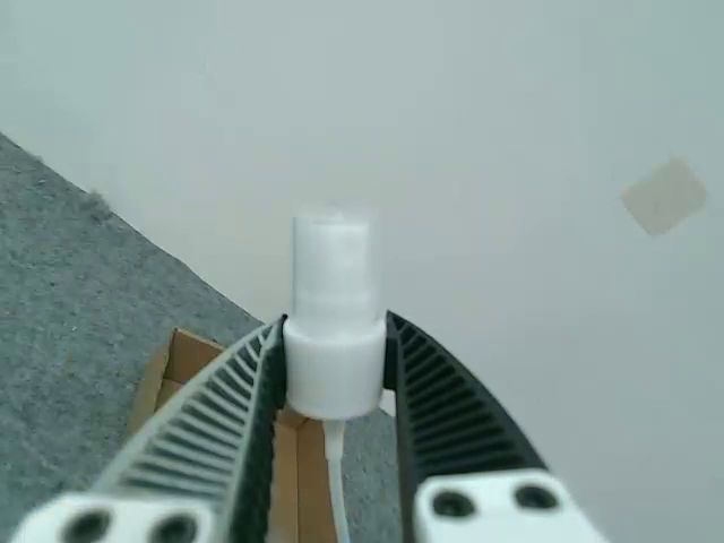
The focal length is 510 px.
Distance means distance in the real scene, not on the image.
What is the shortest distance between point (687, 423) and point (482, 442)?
66.4cm

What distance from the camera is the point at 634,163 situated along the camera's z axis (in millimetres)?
518

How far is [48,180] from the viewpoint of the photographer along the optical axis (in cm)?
54.0

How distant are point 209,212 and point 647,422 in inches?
22.66

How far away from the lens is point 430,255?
22.32 inches

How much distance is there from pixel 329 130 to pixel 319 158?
0.100 feet

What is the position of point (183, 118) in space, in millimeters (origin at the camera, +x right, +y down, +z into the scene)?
(-181, -164, 526)

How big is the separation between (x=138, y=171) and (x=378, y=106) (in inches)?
10.49

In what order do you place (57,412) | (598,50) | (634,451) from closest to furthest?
(57,412)
(598,50)
(634,451)

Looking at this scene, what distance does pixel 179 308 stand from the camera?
20.99 inches

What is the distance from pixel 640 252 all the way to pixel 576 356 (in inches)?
5.45

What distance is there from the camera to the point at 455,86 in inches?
20.10

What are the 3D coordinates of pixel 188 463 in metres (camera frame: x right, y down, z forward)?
(-0.029, 0.031, 0.087)

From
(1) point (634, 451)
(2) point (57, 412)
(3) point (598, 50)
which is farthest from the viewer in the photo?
(1) point (634, 451)

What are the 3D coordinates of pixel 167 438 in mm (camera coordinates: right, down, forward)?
(-34, 28, 91)

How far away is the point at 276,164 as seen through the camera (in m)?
0.537

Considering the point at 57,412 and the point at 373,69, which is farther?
the point at 373,69

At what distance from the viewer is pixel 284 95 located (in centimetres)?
51.6

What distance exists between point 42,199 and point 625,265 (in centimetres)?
60.8

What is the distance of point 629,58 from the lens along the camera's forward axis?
48.6 centimetres

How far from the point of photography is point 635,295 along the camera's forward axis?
563 millimetres

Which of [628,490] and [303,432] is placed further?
[628,490]
